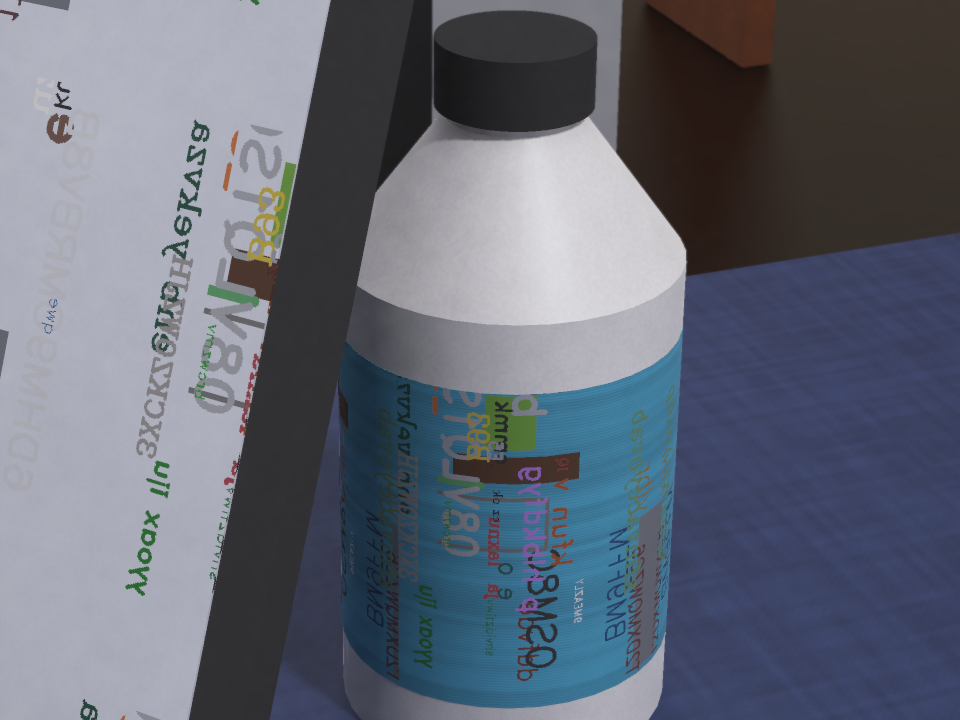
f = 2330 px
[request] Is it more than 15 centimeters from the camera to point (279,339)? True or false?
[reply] true
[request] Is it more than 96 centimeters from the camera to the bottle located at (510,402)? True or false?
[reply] false
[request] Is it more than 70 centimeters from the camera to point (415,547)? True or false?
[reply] false
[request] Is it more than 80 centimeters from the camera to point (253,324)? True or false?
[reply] false
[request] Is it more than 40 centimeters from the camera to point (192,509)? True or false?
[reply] false
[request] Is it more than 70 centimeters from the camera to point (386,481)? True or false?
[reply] false
